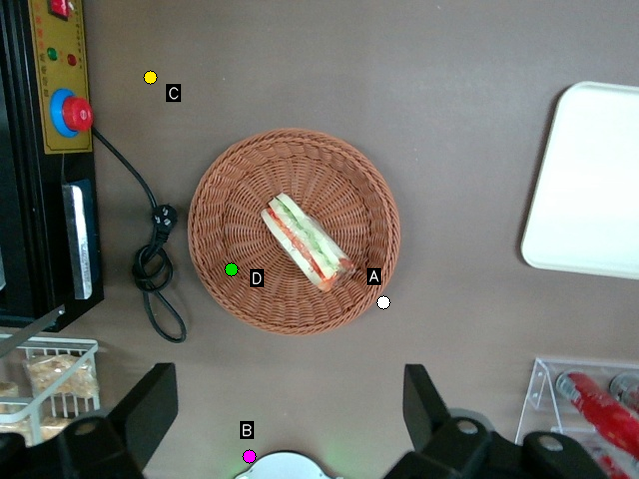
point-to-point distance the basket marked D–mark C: 29.2 centimetres
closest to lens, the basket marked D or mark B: The basket marked D
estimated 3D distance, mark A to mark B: 38.3 centimetres
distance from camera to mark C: 53.2 centimetres
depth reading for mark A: 61.7 centimetres
